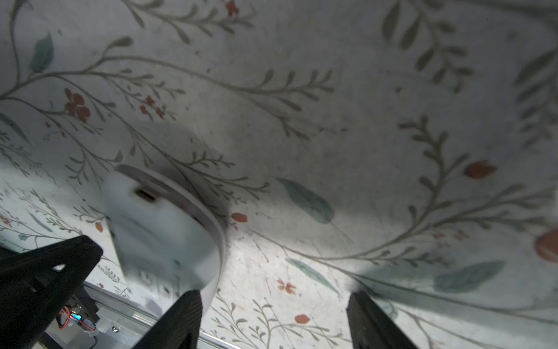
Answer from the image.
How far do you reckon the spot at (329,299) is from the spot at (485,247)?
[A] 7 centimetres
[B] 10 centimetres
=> [A]
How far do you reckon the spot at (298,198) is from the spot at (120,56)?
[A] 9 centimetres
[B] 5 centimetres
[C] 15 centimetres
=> [A]
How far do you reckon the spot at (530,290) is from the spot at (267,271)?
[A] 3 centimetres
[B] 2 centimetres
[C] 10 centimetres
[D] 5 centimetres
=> [C]
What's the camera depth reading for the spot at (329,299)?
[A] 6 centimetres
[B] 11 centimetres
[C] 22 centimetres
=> [B]
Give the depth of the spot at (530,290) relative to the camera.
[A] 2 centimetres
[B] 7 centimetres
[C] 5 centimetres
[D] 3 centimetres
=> [B]
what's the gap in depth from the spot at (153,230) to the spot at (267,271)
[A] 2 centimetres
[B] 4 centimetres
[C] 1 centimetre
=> [A]
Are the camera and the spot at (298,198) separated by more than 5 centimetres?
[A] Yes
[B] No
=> [A]
